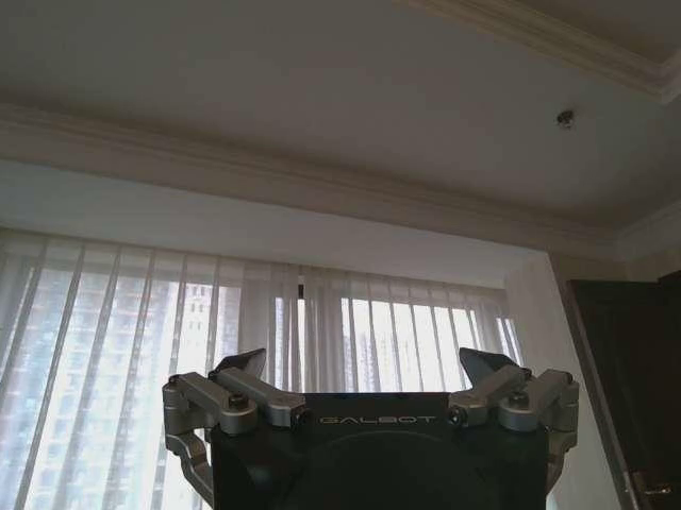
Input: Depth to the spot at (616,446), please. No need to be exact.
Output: 7 feet
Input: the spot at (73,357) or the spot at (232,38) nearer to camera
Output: the spot at (232,38)
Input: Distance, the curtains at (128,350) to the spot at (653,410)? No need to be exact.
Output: 9 feet
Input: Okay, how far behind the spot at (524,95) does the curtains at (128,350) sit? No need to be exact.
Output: 2 feet
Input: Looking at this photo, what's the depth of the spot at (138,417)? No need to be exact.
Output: 7 feet
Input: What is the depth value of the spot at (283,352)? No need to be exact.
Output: 9 feet
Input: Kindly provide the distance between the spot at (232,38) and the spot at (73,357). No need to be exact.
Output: 6 feet
